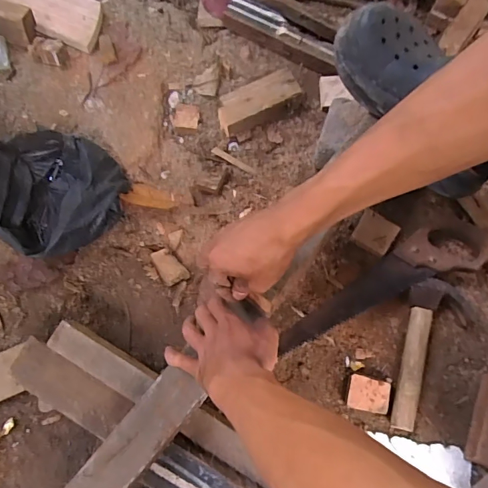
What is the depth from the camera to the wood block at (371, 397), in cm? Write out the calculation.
Opposite edges: (348, 390), (390, 399)
True size across the line of sight ≈ 5.9 cm
Apparent size = √((390 - 348)² + (399 - 390)²) = 43 px
Focal length ≈ 440 px
Distance = focal length × true size / apparent size = 440 × 5.9 / 43 = 60.4 cm
